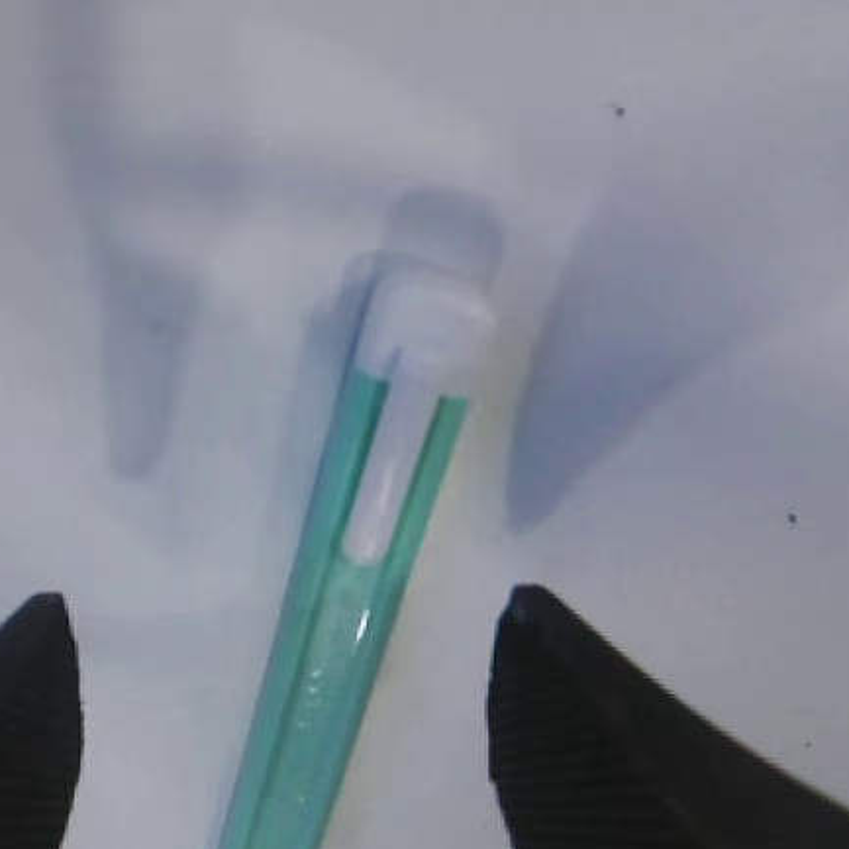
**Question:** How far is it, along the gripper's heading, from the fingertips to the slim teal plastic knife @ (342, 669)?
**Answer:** 0.9 cm.

